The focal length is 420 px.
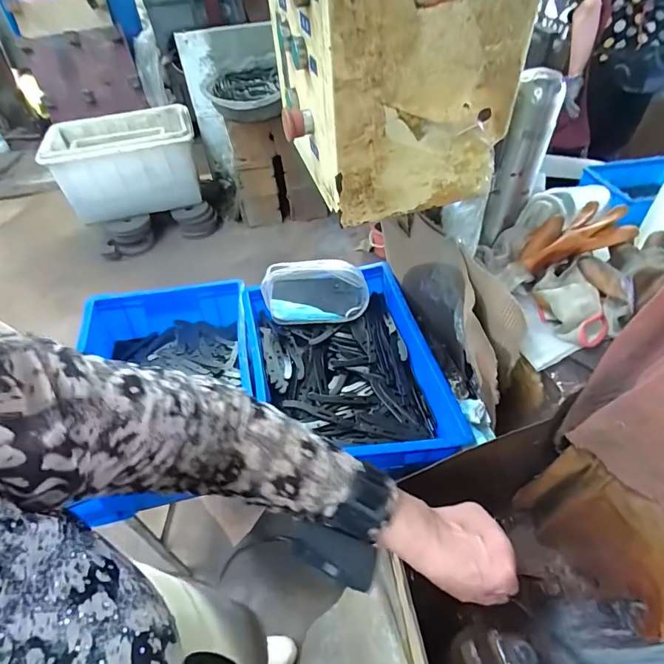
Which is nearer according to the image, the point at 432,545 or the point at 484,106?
the point at 432,545

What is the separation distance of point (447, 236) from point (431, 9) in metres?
0.27

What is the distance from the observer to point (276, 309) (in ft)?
2.66

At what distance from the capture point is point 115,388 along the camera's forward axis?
257 millimetres

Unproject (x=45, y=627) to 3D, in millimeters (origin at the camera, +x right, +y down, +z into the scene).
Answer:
(-131, 135, 193)

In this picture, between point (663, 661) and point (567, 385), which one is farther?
point (567, 385)

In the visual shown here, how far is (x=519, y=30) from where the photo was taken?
1.287ft

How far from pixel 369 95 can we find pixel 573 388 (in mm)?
392

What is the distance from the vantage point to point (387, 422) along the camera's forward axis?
27.93 inches

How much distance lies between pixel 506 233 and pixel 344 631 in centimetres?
59.4

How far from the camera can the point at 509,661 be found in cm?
37.9

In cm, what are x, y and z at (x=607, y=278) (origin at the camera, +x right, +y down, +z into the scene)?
(32.6, -6.4, 50.1)

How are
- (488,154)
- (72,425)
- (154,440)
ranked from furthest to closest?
1. (488,154)
2. (154,440)
3. (72,425)

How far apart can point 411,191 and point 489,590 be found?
41.4cm

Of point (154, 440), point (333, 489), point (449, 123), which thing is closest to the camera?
point (154, 440)

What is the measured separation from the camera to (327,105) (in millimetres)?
413

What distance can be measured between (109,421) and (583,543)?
1.817 feet

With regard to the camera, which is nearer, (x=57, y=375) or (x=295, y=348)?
(x=57, y=375)

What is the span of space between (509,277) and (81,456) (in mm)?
522

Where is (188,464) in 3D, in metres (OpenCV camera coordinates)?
(-0.104, 0.096, 0.306)

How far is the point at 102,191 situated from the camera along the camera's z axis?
2.07m

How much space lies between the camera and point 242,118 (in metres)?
1.84

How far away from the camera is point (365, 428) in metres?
0.71
